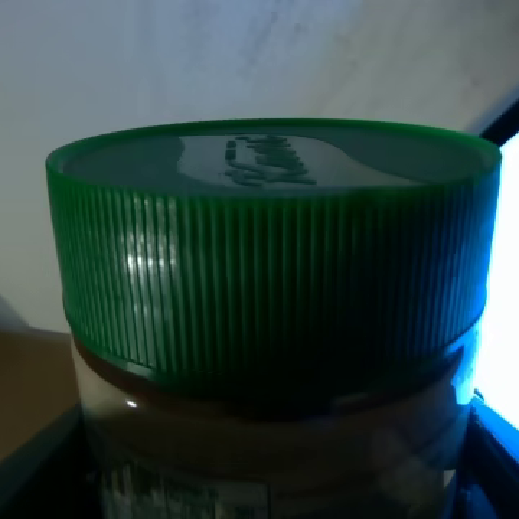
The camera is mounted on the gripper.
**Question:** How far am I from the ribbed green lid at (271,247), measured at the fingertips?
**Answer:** 5.6 centimeters

